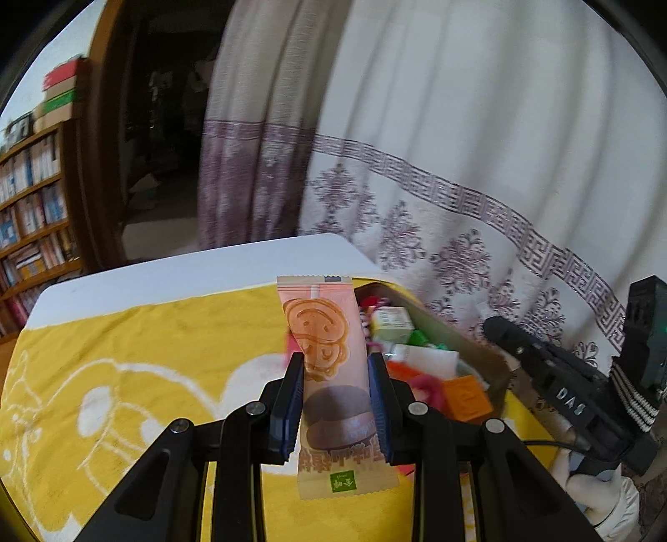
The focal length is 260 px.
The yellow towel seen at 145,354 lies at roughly 26.0 cm from the camera.
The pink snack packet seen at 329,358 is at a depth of 11.8 cm.
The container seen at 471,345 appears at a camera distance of 30.6 cm.
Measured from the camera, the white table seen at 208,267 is 44.1 cm away.
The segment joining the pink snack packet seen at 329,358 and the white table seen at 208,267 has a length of 41.1 cm.
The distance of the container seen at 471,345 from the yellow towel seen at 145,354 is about 43.3 cm.
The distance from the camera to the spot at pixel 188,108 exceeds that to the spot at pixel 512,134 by 214.8 cm.
